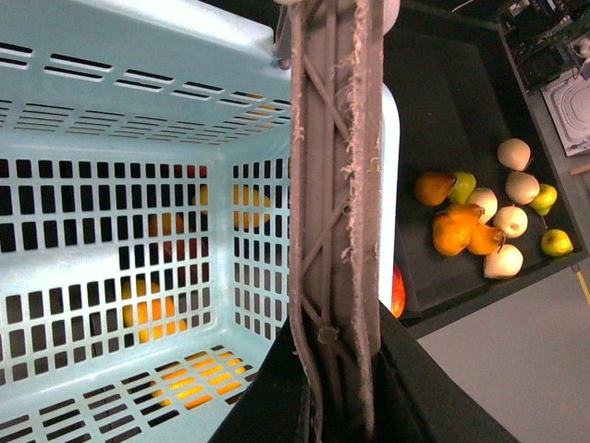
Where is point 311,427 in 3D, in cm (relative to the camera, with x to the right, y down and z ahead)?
(0.3, 4.0, 7.0)

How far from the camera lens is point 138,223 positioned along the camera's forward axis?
333mm

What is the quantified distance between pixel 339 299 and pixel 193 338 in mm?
326

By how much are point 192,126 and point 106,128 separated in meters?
0.062

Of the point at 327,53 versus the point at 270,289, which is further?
the point at 270,289

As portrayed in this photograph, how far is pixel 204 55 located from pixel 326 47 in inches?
4.50

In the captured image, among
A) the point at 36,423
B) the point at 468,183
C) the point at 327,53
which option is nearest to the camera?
the point at 327,53

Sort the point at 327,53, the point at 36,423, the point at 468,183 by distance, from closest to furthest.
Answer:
1. the point at 327,53
2. the point at 36,423
3. the point at 468,183

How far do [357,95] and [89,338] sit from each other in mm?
328

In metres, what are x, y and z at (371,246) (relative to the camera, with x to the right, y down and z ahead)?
(0.014, 0.005, 0.069)

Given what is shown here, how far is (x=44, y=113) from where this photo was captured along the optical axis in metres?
0.226

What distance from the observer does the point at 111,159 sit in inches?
12.22

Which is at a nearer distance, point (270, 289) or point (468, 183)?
point (270, 289)

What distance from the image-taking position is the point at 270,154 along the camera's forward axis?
1.054 feet

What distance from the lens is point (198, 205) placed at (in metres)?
0.358

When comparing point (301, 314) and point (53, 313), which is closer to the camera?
point (301, 314)

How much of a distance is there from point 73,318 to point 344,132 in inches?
12.68

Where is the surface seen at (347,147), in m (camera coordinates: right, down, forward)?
(0.010, -0.014, 0.070)

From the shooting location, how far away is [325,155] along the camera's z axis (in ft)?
0.233

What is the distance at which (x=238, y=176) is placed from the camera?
36.6cm

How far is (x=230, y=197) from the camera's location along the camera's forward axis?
369 mm

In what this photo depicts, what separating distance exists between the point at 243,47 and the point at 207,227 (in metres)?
0.227

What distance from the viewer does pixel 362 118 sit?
0.222ft
